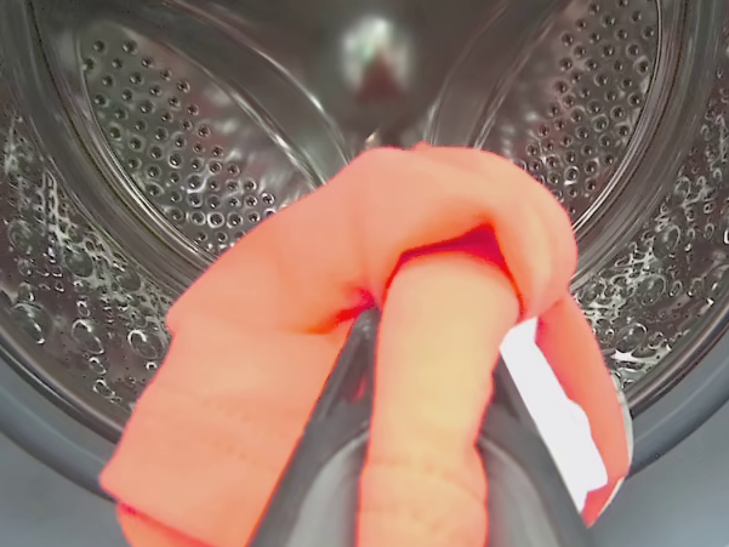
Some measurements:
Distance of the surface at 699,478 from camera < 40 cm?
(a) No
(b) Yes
(b) Yes
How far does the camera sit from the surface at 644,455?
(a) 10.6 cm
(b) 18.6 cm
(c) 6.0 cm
(b) 18.6 cm
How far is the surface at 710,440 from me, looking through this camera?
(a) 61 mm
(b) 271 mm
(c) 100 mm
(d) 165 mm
(d) 165 mm
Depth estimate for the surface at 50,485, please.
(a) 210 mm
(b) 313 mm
(a) 210 mm
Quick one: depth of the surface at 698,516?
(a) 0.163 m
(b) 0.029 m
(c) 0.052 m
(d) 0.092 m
(a) 0.163 m
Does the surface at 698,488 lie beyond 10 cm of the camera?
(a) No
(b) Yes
(b) Yes
